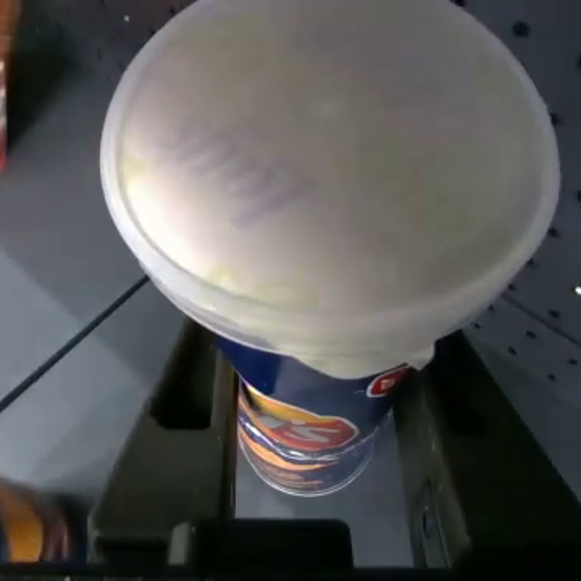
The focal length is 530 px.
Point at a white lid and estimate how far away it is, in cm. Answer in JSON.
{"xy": [330, 154], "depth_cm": 7.1}
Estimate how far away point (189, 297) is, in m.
0.067
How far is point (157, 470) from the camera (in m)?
0.076
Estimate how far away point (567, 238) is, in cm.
22.7
